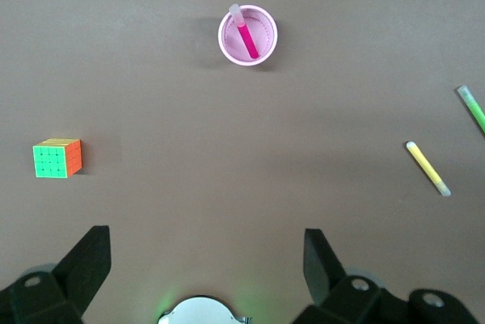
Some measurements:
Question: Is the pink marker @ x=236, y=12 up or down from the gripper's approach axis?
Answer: up

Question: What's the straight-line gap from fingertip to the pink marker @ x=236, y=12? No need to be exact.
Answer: 15 inches

